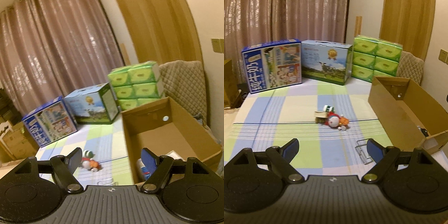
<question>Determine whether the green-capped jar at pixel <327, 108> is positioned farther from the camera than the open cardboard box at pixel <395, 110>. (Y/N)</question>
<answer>Y.</answer>
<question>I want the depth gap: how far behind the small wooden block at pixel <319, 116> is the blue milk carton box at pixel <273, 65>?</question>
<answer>About 0.081 meters.</answer>
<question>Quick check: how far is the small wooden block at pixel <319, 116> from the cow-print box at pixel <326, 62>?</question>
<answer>About 0.323 meters.</answer>
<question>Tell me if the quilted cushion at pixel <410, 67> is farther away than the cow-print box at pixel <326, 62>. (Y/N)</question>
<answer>Y.</answer>
